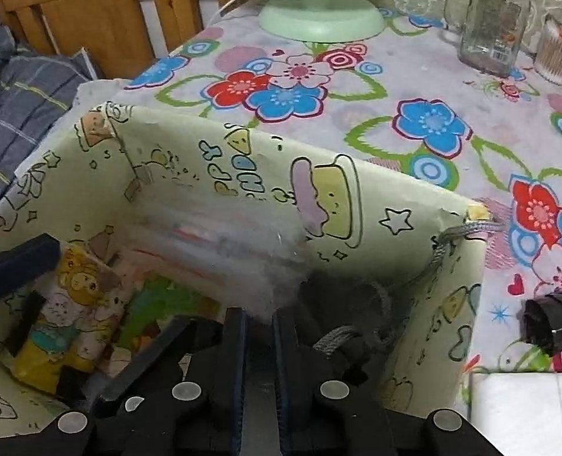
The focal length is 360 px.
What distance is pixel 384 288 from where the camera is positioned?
167 millimetres

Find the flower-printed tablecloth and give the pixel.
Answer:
[525, 155]

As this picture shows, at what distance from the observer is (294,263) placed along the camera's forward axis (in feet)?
0.58

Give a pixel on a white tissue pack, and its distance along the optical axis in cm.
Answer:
[531,420], 12.9 cm

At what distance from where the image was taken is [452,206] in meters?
0.13

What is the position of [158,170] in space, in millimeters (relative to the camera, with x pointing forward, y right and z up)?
(191, -67, 32)

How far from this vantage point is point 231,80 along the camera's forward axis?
358mm

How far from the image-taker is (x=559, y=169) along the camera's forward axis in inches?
10.68

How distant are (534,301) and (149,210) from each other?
246 millimetres

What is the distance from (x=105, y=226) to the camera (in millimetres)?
196

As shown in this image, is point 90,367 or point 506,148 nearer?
point 90,367

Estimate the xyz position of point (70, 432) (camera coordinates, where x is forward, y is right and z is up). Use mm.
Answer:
(58, -44, -44)

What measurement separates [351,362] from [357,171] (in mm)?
79

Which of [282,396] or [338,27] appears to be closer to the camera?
[282,396]

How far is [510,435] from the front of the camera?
129 millimetres

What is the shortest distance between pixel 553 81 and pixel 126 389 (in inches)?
22.32

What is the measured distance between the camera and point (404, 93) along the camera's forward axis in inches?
13.16

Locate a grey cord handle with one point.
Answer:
[468, 226]

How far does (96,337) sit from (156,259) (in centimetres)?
5.3

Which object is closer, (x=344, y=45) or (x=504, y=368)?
(x=504, y=368)
